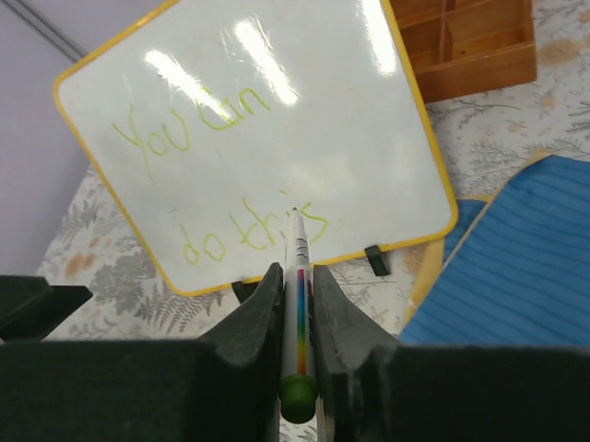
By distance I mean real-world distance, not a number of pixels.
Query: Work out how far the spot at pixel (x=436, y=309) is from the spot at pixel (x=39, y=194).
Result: 32.0 inches
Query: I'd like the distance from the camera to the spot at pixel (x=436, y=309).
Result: 13.0 inches
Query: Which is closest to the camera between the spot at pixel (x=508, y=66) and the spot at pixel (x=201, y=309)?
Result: the spot at pixel (x=508, y=66)
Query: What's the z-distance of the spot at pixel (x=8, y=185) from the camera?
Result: 30.3 inches
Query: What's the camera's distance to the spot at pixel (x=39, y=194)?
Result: 32.1 inches
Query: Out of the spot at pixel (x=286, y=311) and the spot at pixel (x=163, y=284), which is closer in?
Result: the spot at pixel (x=286, y=311)
